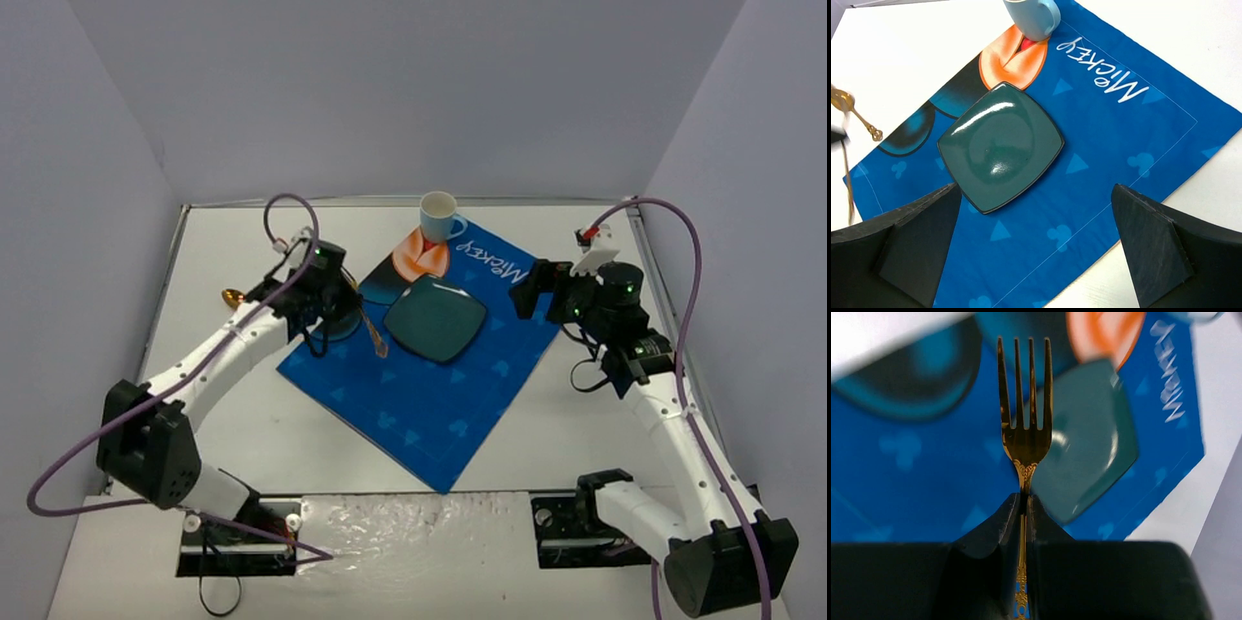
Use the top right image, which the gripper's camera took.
Measured at the fingertips, my distance to the plate at (999, 146) is 275 mm.
